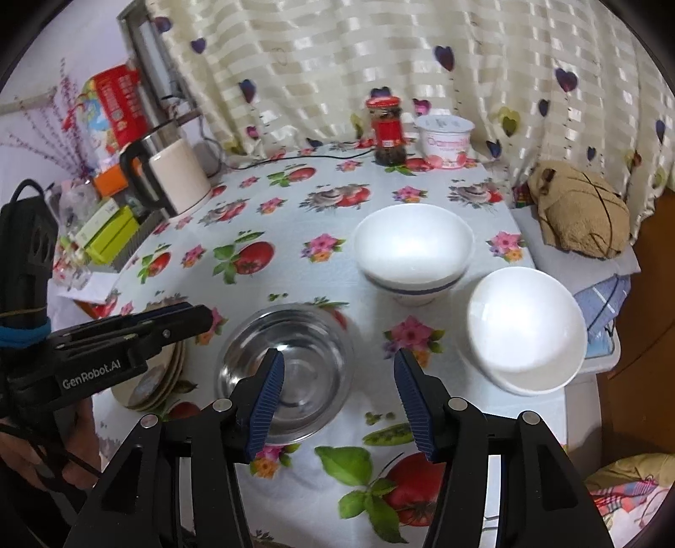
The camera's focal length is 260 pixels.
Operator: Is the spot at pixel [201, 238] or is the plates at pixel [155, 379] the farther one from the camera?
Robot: The spot at pixel [201, 238]
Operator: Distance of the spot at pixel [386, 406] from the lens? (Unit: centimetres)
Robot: Approximately 20.2 centimetres
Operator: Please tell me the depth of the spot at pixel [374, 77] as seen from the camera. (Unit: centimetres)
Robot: Approximately 40.7 centimetres
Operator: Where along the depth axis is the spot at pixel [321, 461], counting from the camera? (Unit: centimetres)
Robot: Approximately 18.2 centimetres
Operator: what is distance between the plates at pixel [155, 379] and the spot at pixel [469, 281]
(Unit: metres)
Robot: Approximately 0.370 metres
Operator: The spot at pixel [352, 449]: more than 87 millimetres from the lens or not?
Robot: Yes
